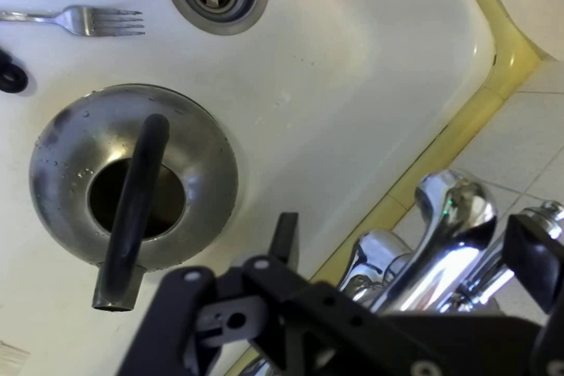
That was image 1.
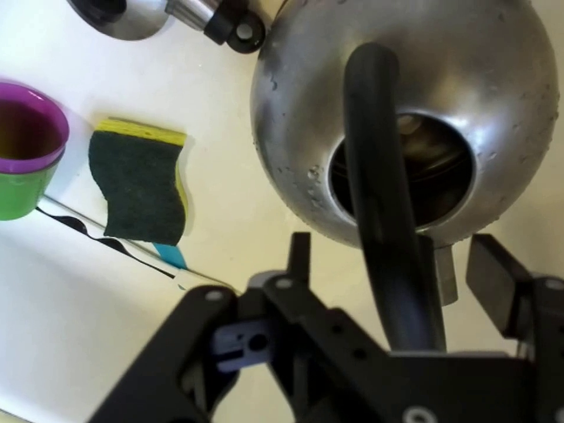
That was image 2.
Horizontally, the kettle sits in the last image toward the right.
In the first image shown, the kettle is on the left.
